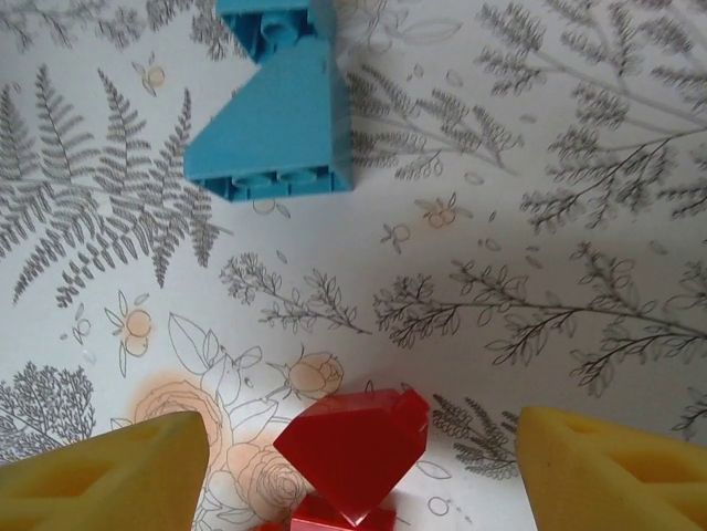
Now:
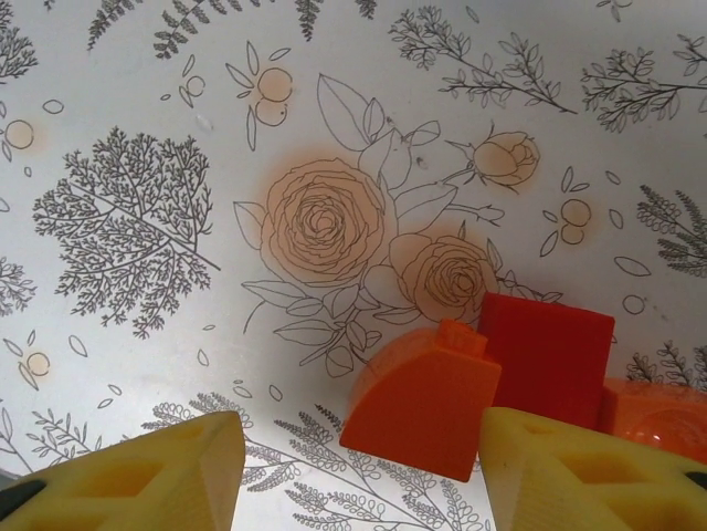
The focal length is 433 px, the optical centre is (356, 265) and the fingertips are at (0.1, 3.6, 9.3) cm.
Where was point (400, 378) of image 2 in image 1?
out of view
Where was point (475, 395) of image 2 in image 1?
out of view
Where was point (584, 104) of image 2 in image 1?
[378, 325]
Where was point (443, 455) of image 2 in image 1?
out of view
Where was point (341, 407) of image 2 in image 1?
out of view
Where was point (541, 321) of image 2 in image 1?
out of view
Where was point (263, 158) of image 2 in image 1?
[131, 383]
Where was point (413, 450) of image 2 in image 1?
out of view
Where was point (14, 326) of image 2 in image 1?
out of view
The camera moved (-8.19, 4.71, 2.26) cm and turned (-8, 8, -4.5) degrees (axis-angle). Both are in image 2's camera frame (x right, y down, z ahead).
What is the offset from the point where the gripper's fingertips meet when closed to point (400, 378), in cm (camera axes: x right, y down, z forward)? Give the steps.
In image 1: out of view, so can't triangulate
Estimated depth ≈ 10.3 cm
Right of the camera = (x − centre x) × depth / focal length = (400 − 356) × 10.3 / 433 = 1.0 cm
Down from the camera = (y − centre y) × depth / focal length = (378 − 265) × 10.3 / 433 = 2.7 cm
From the fingertips = (right, down, depth) − fingertips = (1.0, 2.7, 10.3) − (0.1, 3.6, 9.3) = (0.9, -0.9, 1.0) cm
Between the fingers? maybe
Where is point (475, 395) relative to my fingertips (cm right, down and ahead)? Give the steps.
In image 1: out of view, so can't triangulate
Estimated depth ≈ 10.3 cm
Right of the camera = (x − centre x) × depth / focal length = (475 − 356) × 10.3 / 433 = 2.8 cm
Down from the camera = (y − centre y) × depth / focal length = (395 − 265) × 10.3 / 433 = 3.1 cm
From the fingertips = (right, down, depth) − fingertips = (2.8, 3.1, 10.3) − (0.1, 3.6, 9.3) = (2.7, -0.5, 1.0) cm
Between the fingers? maybe
